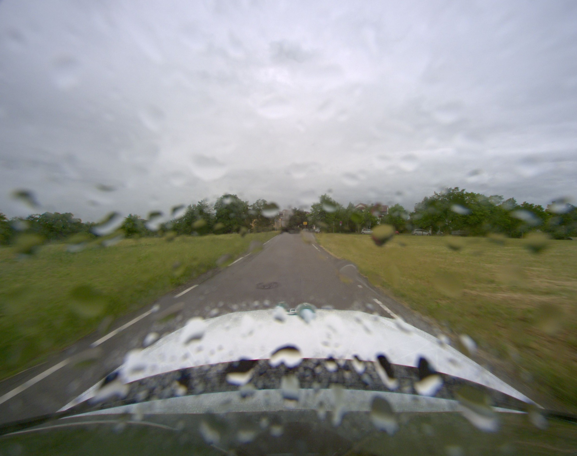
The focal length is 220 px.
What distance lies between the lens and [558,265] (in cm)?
819

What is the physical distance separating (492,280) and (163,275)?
878 centimetres

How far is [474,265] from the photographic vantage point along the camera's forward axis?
7.70 metres

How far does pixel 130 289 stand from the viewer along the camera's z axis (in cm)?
445

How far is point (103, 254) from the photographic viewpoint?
12021 mm

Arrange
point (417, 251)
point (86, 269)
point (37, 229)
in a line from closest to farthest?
point (86, 269)
point (417, 251)
point (37, 229)

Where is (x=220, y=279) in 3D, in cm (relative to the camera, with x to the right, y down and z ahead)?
(-227, 163, 677)

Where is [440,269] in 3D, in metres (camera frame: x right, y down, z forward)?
(4.69, 1.34, 6.84)

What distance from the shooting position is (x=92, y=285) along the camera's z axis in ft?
16.5

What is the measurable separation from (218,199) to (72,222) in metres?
30.6

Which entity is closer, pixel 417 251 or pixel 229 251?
pixel 229 251

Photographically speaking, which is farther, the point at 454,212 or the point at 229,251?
the point at 454,212

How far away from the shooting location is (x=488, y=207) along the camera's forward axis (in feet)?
139

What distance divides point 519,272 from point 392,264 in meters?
3.59

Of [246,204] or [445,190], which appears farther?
[246,204]

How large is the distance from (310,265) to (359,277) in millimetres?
2513

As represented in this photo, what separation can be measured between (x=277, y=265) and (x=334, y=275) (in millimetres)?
2788

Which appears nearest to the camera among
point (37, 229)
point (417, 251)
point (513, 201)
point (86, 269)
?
point (86, 269)

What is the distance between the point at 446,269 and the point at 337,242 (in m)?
13.0

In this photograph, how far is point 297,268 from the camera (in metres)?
8.18

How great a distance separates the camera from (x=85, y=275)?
6.35 meters

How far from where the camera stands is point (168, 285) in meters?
5.86

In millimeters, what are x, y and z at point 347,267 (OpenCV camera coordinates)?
(2220, 1605, 8708)
